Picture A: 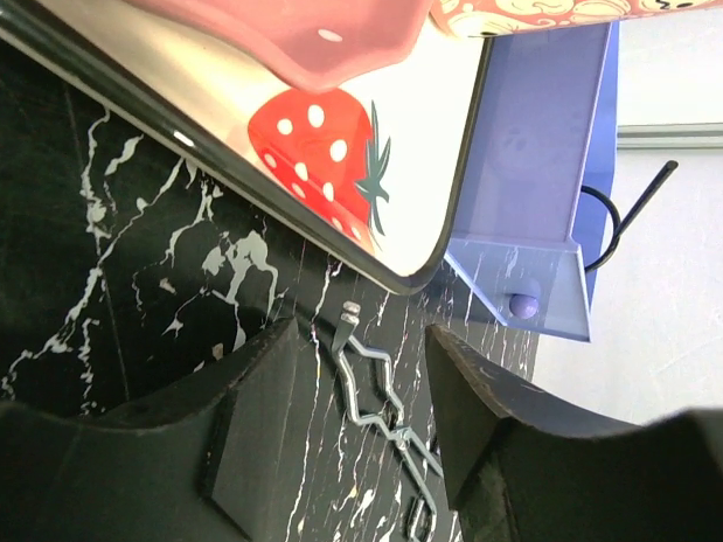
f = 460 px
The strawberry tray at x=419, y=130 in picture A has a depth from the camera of 8.1 in.
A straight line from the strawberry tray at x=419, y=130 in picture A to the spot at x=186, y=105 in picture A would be 5.1 in long.
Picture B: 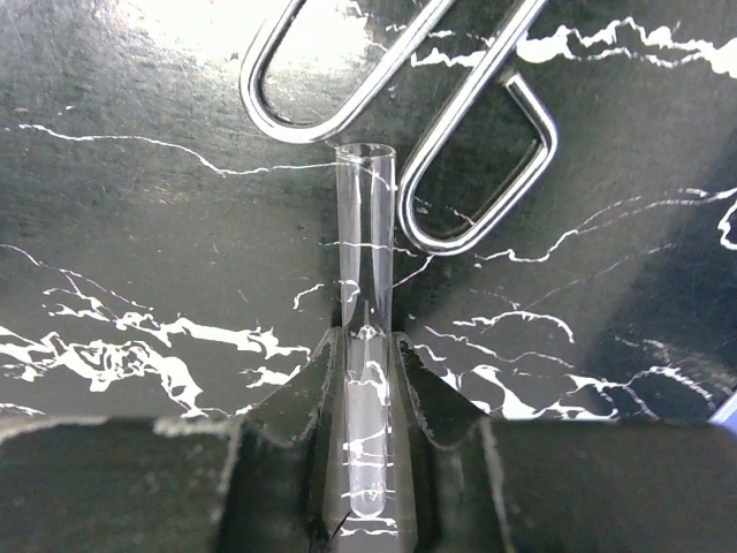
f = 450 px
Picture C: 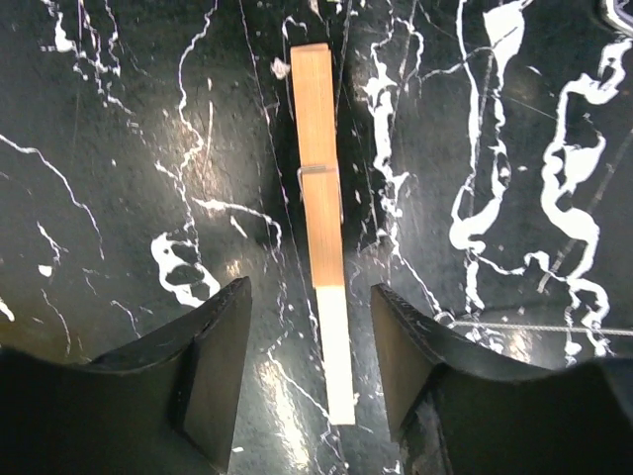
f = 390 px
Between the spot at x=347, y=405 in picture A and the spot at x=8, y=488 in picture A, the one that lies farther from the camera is the spot at x=347, y=405 in picture A.
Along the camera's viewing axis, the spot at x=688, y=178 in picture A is 24.9 in out.
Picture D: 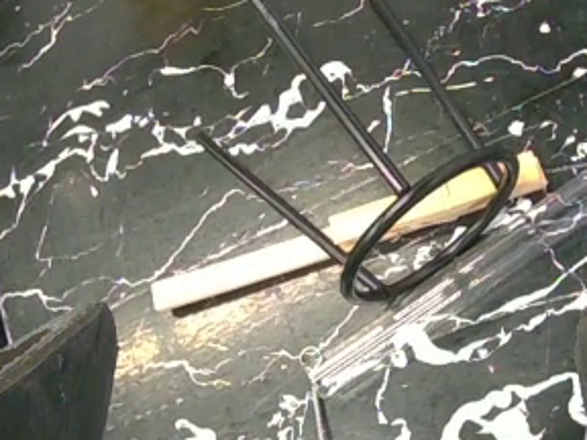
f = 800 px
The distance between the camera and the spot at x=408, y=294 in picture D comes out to 13.1 in.
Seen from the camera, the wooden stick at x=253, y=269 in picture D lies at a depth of 13.8 in.
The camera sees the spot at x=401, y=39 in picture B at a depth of 4.2 in.
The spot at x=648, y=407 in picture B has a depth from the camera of 6.3 in.
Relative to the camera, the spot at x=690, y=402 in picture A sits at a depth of 23.0 in.
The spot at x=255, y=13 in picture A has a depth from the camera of 4.3 in.
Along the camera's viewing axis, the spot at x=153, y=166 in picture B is 4.9 in out.
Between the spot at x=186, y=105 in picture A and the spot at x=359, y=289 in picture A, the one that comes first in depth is the spot at x=186, y=105 in picture A.
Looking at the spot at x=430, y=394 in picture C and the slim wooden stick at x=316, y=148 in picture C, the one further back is the slim wooden stick at x=316, y=148 in picture C.
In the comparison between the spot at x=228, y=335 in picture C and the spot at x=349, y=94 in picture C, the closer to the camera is the spot at x=228, y=335 in picture C.
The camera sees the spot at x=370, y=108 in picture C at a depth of 5.7 in.
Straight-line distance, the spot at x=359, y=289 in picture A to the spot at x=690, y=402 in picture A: 23.9 in.
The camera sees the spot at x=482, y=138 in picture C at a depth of 5.9 in.
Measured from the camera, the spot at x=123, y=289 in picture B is 5.8 in away.
